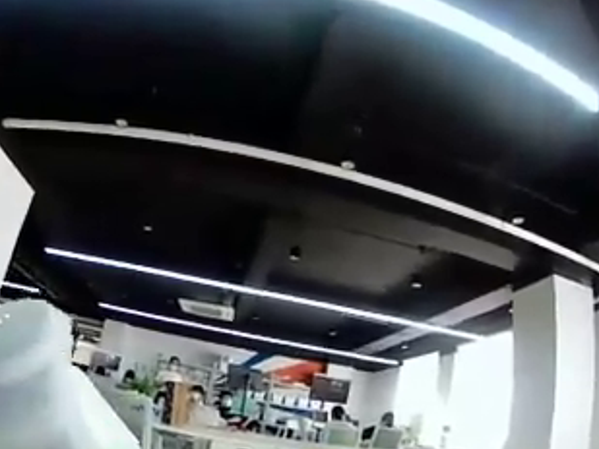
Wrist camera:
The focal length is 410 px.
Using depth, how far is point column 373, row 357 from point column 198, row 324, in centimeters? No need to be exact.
about 241cm
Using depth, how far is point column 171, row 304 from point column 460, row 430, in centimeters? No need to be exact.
about 445cm
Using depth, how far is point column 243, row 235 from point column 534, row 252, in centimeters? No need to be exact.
about 320cm
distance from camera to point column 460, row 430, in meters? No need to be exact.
about 5.03m
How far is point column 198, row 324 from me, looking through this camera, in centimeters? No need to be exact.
about 503cm
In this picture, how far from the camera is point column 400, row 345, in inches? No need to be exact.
about 219in
